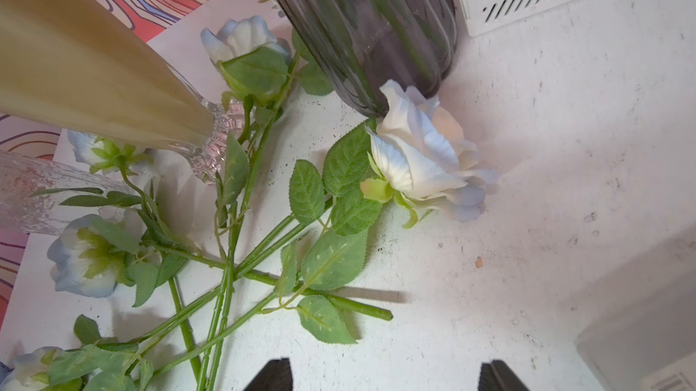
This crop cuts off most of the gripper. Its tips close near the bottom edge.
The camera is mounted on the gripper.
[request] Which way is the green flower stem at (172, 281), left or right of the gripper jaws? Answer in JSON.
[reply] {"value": "left"}
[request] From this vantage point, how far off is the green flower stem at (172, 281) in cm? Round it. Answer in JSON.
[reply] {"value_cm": 31}
